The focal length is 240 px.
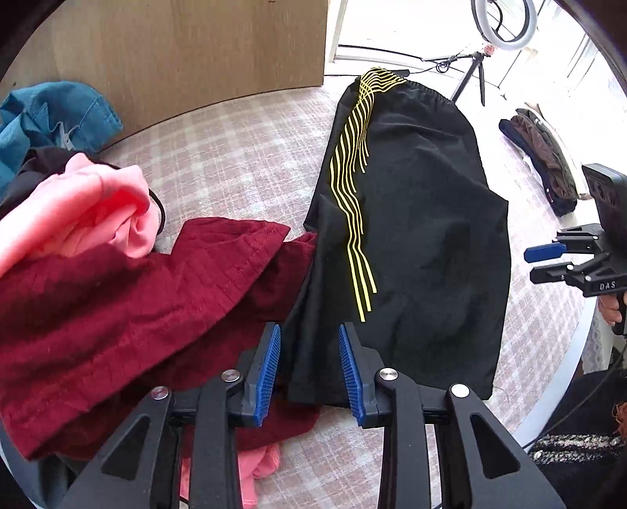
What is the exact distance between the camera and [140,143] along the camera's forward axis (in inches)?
10.48

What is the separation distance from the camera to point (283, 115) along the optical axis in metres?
0.311

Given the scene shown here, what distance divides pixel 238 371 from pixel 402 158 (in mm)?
304

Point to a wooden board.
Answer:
(176, 51)

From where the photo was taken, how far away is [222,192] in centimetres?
25.0

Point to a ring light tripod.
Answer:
(470, 74)

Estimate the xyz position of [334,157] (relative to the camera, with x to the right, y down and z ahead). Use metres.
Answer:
(0.031, -0.126, 0.263)

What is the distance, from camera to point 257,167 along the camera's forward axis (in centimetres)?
26.8

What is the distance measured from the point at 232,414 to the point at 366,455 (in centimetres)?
20.2

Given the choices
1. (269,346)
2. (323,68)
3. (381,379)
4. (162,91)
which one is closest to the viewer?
(381,379)

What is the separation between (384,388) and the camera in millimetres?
68

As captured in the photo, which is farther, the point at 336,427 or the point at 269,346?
the point at 336,427

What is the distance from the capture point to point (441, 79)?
0.498 m

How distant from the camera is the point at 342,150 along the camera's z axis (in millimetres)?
266

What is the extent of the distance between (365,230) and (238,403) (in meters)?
0.203

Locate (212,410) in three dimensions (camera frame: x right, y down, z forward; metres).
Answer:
(-0.028, 0.043, 0.056)

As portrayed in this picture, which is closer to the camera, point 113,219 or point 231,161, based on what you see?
point 113,219

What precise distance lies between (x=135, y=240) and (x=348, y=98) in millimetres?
362

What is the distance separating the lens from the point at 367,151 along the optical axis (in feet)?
0.917
